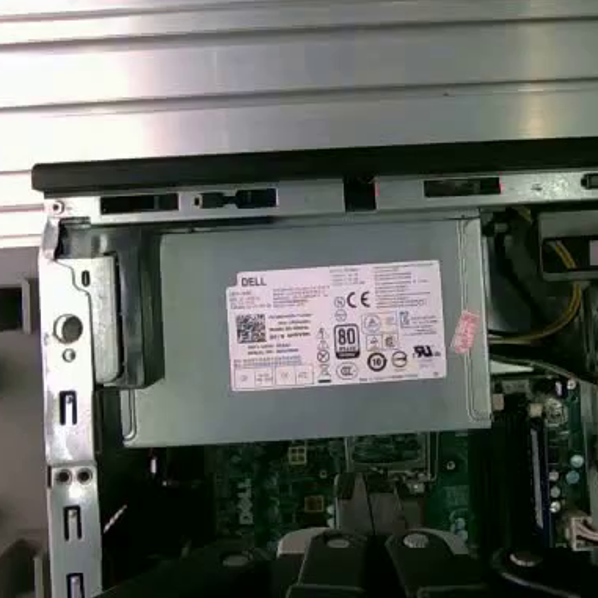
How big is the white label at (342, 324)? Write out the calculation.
True size ~ 7.7 cm
Edge pixels: (229, 333), (442, 318)
Size in pixels = sqrt((442 - 229)**2 + (333 - 318)**2) = 214 px
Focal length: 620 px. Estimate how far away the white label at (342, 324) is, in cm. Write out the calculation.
Distance = focal length * true size / size in pixels = 620 * 7.7 / 214 = 22.3 cm
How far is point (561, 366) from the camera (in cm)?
36.2
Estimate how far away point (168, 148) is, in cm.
38.3
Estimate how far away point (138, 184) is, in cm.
21.2
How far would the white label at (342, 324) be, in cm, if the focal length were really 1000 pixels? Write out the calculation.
Distance = focal length * true size / size in pixels = 1000 * 7.7 / 214 = 36.0 cm
